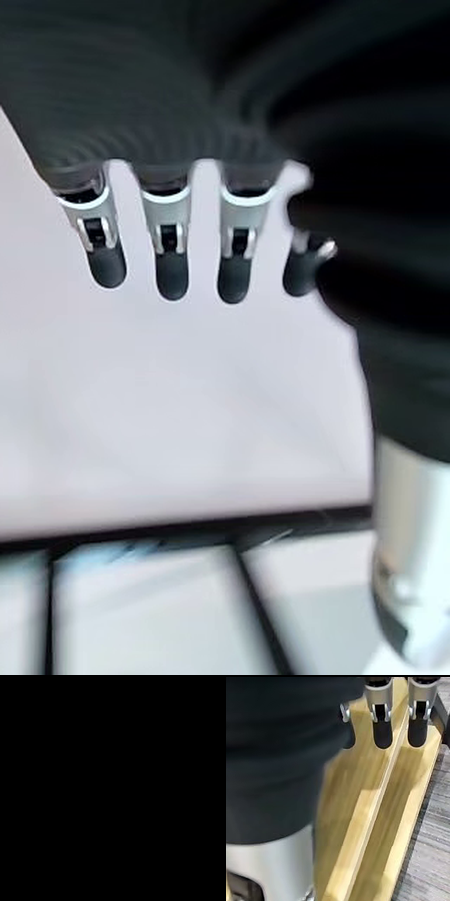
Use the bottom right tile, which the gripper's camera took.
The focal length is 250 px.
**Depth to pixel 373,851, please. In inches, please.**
around 20.0 inches

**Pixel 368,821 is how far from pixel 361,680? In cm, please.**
around 27.6 centimetres

